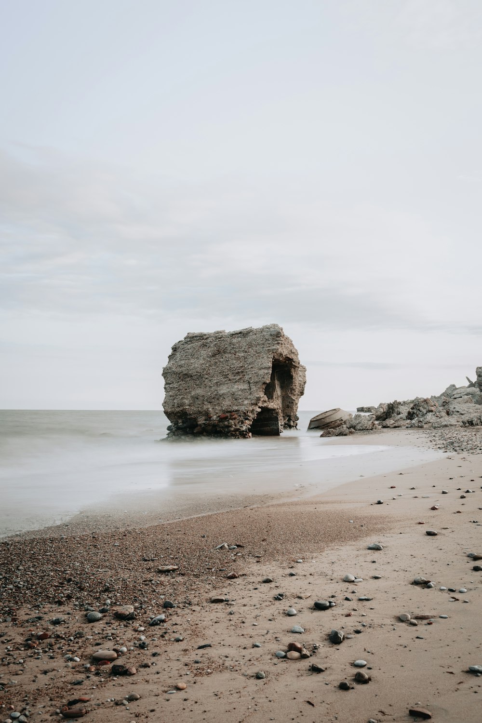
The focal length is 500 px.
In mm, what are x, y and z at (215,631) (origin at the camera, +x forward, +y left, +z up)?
(2686, 139, -1461)

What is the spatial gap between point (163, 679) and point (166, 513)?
3523 mm

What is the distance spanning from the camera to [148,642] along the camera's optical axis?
2.60 metres

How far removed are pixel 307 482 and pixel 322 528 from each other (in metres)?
2.97

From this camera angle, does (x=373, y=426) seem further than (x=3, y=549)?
Yes

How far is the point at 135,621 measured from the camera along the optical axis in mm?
2846

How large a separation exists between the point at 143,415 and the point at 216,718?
228 ft

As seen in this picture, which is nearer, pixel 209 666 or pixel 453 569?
pixel 209 666

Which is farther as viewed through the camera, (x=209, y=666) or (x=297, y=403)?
(x=297, y=403)

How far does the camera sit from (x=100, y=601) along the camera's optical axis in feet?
10.3

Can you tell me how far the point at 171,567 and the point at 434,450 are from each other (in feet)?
26.2

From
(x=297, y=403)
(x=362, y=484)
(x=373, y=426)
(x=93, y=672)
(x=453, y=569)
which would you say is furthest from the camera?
(x=297, y=403)

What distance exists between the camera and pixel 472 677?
210 centimetres

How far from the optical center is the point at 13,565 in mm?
3867

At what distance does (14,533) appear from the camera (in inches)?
197

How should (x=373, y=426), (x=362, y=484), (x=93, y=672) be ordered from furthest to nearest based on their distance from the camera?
(x=373, y=426) > (x=362, y=484) > (x=93, y=672)

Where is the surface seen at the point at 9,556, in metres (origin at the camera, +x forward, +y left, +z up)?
(4.10, 1.91, -1.61)

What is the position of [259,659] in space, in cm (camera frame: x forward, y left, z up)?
(238, -9, -143)

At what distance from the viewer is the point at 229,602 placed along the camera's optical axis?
121 inches

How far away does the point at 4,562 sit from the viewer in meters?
3.94

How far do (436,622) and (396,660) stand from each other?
0.46 meters

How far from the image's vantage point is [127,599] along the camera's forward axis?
124 inches

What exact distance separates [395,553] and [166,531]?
219 centimetres
